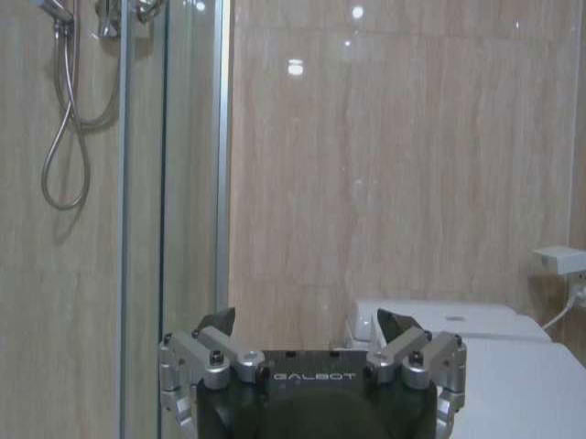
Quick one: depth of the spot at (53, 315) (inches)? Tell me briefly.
From the lens, the spot at (53, 315) is about 35.7 inches away.
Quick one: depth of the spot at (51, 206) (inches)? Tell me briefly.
From the lens, the spot at (51, 206) is about 35.9 inches away.
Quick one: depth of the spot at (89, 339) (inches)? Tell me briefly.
From the lens, the spot at (89, 339) is about 35.5 inches away.
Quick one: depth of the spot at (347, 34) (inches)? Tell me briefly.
From the lens, the spot at (347, 34) is about 36.5 inches away.
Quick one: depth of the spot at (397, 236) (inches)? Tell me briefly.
From the lens, the spot at (397, 236) is about 35.9 inches away.
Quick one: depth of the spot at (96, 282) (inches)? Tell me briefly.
From the lens, the spot at (96, 282) is about 35.7 inches away.
